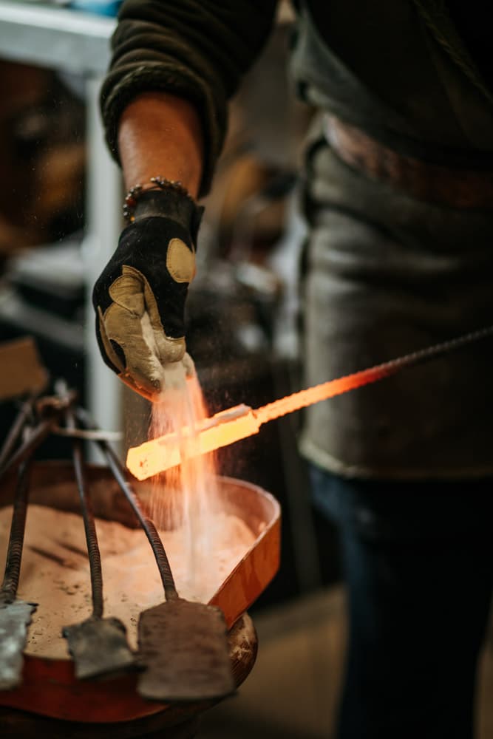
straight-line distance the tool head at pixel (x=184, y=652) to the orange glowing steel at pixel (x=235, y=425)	24.3 centimetres.
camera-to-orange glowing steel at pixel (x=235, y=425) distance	107.4 centimetres.
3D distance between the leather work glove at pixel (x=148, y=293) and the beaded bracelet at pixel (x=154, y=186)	12.7 centimetres.
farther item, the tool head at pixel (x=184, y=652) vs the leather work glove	The leather work glove.
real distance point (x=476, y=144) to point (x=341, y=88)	17.8 centimetres.
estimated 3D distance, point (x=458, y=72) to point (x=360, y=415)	47.0 centimetres.
